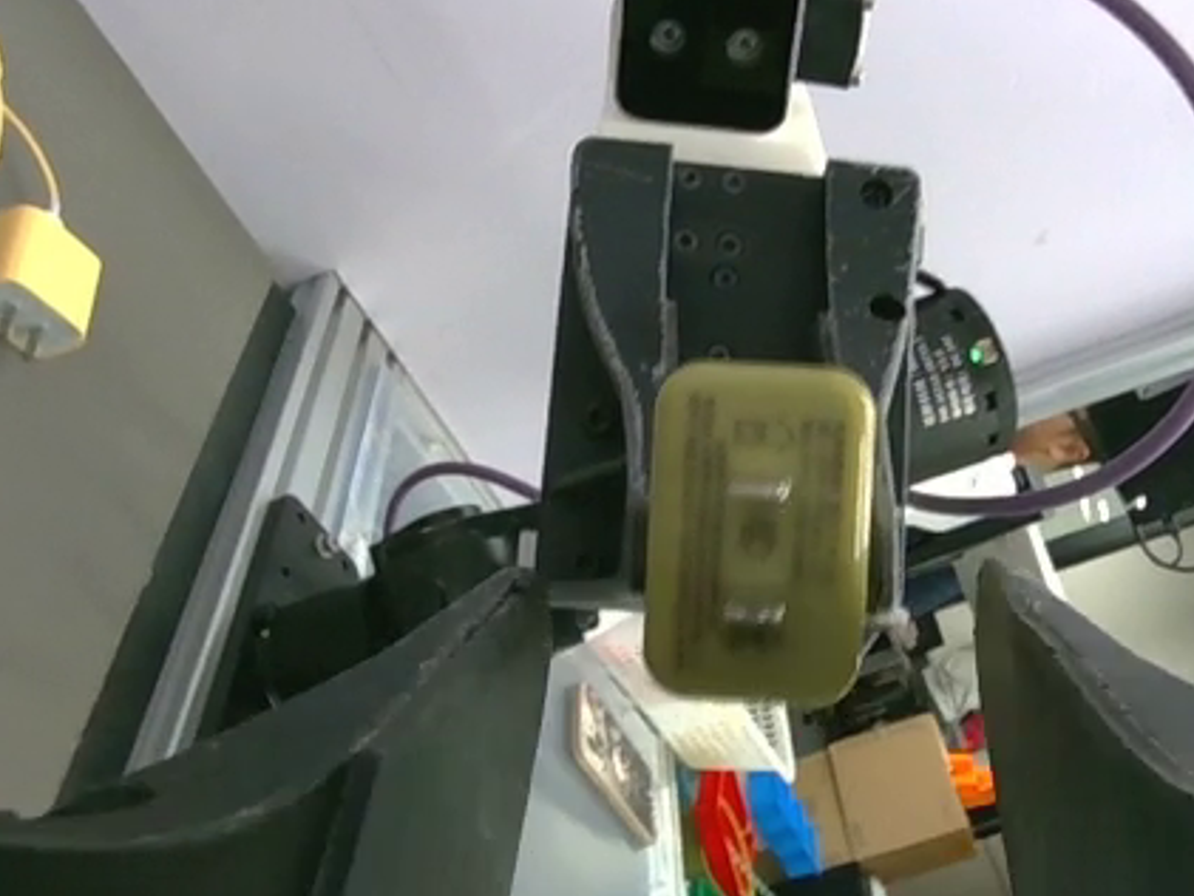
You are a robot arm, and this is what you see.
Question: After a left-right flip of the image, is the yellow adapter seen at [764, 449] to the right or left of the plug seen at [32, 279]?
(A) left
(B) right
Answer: A

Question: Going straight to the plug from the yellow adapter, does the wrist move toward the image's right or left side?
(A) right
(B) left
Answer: B

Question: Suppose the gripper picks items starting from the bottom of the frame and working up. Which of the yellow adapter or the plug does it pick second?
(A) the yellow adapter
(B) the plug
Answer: B

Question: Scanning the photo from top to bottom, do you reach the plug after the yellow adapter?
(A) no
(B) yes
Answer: A

